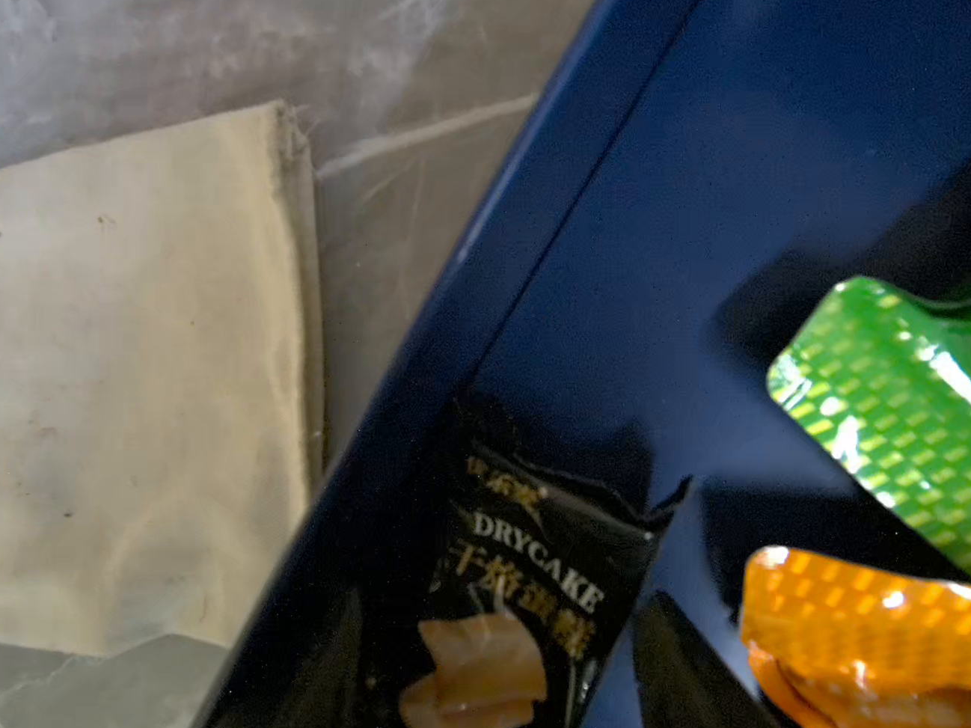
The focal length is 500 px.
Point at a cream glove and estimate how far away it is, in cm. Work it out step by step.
Location: (35, 365)
Opposite edges: (44, 157), (44, 649)
Size in pixels = 649 - 157 = 492 px
Actual size ~ 13.2 cm
Depth = focal length * actual size / size in pixels = 500 * 13.2 / 492 = 13.4 cm
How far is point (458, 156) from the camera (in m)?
0.118
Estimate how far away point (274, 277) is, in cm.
12.2
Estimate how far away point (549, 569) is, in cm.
9.3
